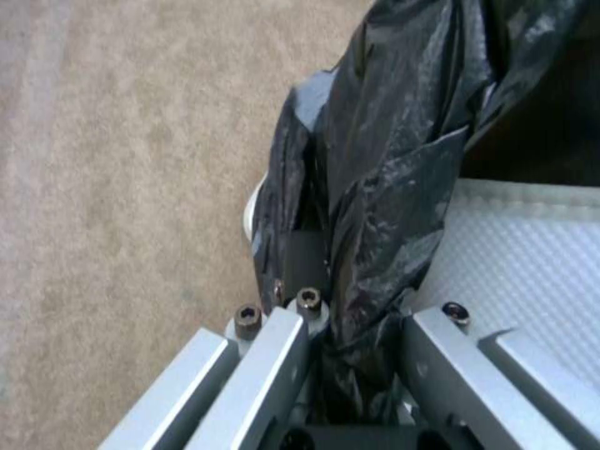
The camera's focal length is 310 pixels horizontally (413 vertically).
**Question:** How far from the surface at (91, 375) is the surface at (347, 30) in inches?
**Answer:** 31

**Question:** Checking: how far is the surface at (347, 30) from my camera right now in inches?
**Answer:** 31

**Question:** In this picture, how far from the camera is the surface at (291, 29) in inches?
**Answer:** 31

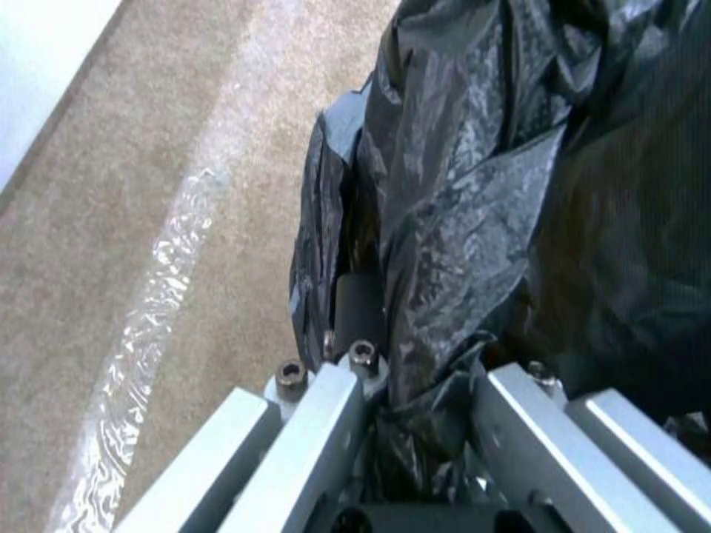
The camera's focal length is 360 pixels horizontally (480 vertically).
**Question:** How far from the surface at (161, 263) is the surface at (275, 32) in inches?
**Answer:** 12

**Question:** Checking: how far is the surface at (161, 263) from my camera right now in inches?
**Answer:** 15

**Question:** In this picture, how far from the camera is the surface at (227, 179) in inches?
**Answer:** 17

